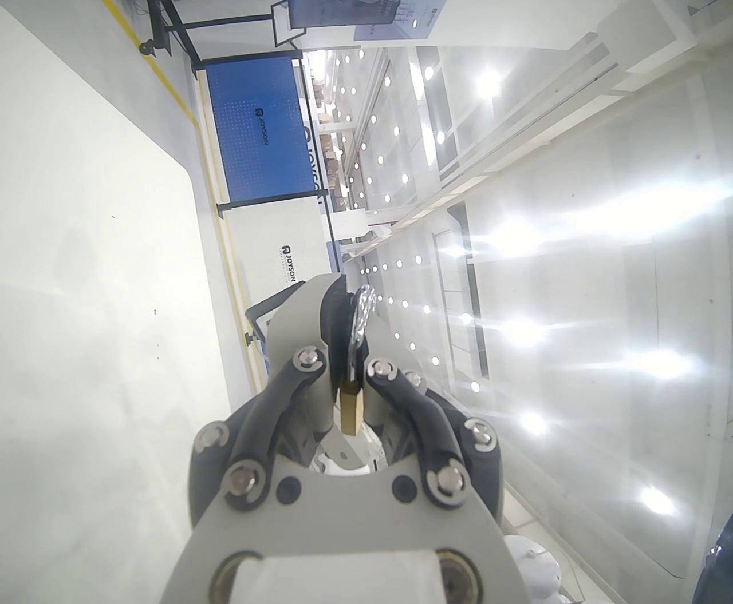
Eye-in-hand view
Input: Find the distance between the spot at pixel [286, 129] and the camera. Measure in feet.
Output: 9.4 feet.
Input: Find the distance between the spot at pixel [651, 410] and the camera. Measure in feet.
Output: 9.8 feet.
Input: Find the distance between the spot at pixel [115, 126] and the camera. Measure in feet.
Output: 1.1 feet.
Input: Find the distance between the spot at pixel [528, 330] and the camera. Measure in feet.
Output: 13.5 feet.
